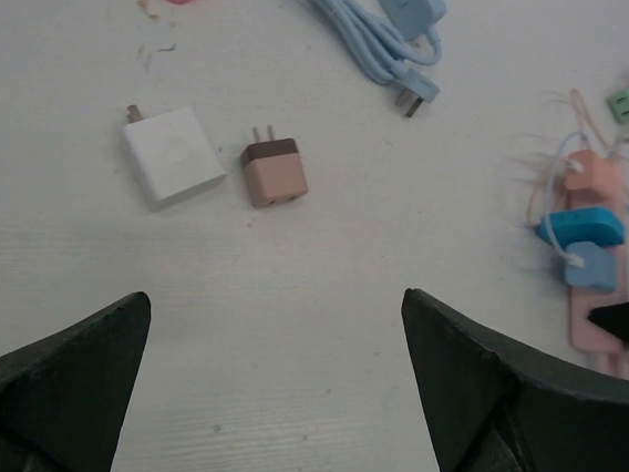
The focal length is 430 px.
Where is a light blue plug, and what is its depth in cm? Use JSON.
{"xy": [597, 275], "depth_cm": 40.2}
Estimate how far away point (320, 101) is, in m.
0.382
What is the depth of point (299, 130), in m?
0.366
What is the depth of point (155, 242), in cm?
30.1
